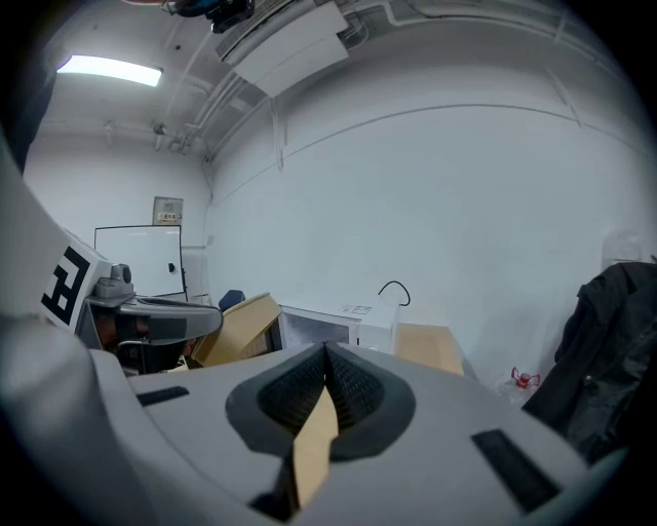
Measured in 3D, the distance from the container at pixel (241, 327) to the microwave at pixel (344, 321) is 31.1 centimetres.
The photo places the surface at (275, 215) at a depth of 129.2 centimetres.
In terms of distance to the camera, between the microwave at pixel (344, 321) and the container at pixel (241, 327) the larger belongs to the microwave.
Seen from the camera, the surface at (418, 291) lies at a depth of 79.2 centimetres.
The depth of the surface at (445, 332) is 65.1 centimetres.
In camera coordinates, the surface at (425, 182) has a depth of 73.4 centimetres.
The surface at (388, 334) sits 33.4 centimetres from the camera.
